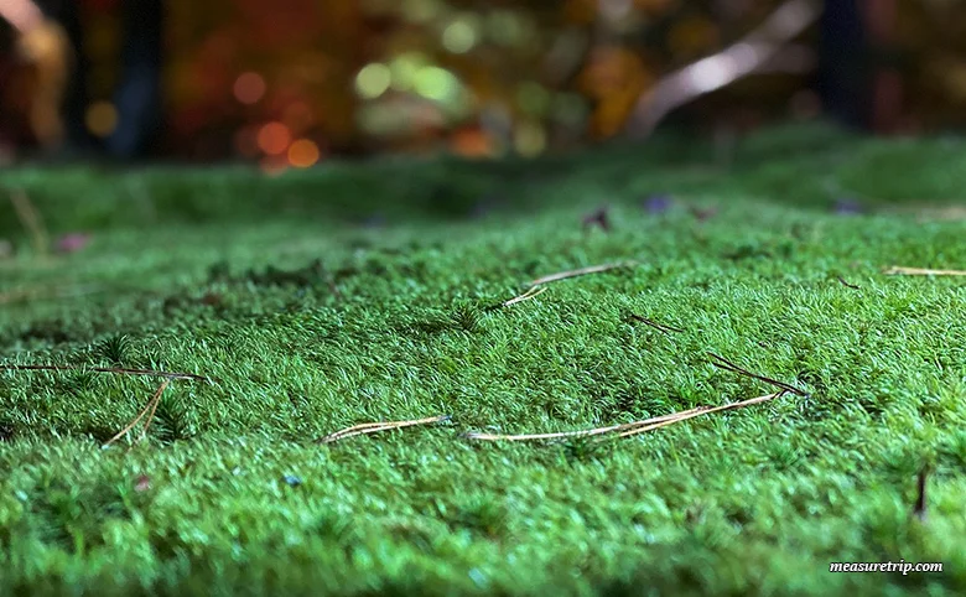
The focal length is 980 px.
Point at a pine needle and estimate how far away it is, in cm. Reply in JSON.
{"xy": [627, 427], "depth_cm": 27.8}
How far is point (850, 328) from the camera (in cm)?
30.8
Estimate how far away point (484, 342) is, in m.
0.317
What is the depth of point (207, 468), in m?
0.265
